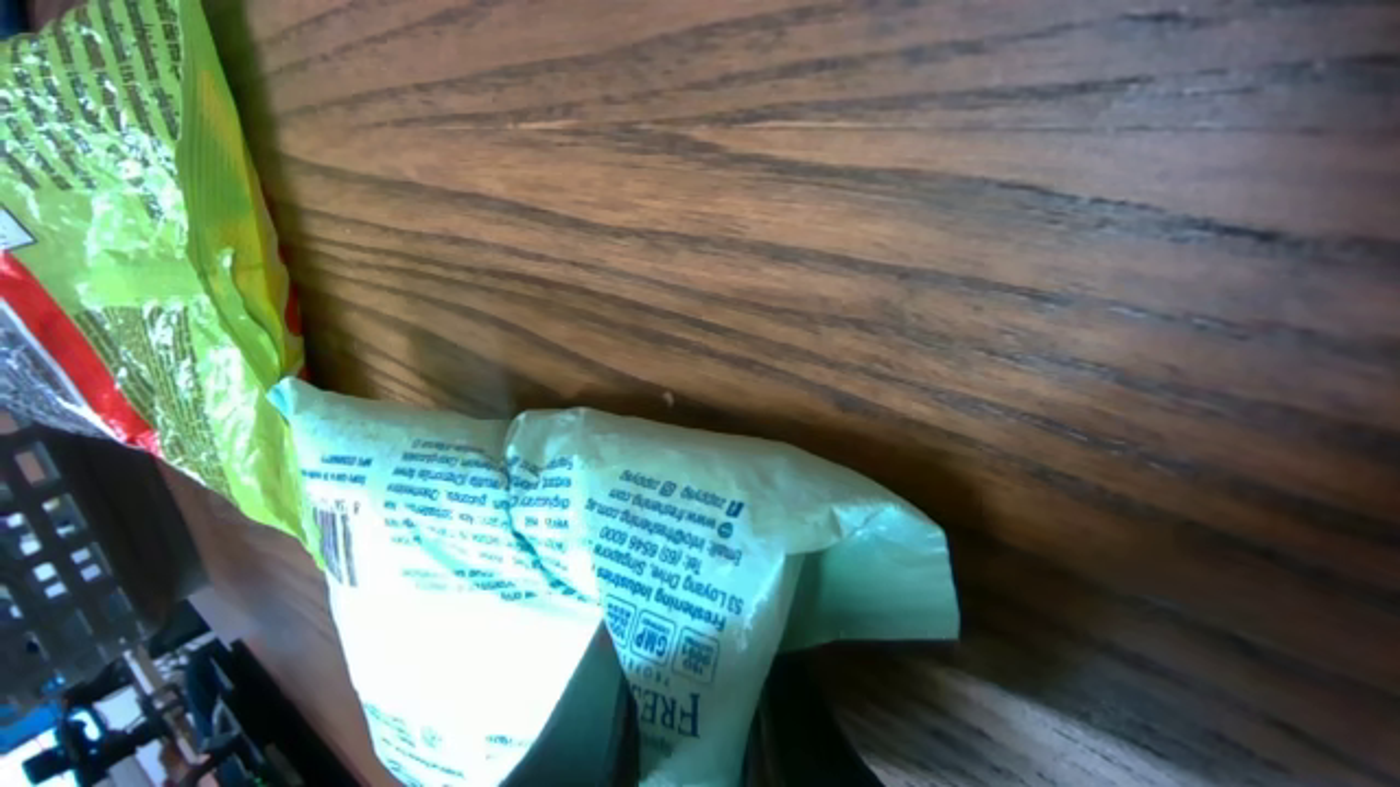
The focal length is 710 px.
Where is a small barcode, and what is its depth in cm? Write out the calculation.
Position in the image: (337, 549)
Edge pixels: (329, 509), (345, 584)
Span in the image = √((345 - 329)² + (584 - 509)²) = 77 px
Real span ≈ 1.3 cm
Depth = focal length · real span / span in the image = 710 · 1.3 / 77 = 12.0 cm
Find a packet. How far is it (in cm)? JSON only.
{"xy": [532, 525], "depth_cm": 8.9}
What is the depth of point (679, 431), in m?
0.089
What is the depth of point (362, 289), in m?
0.155
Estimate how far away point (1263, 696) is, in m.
0.065
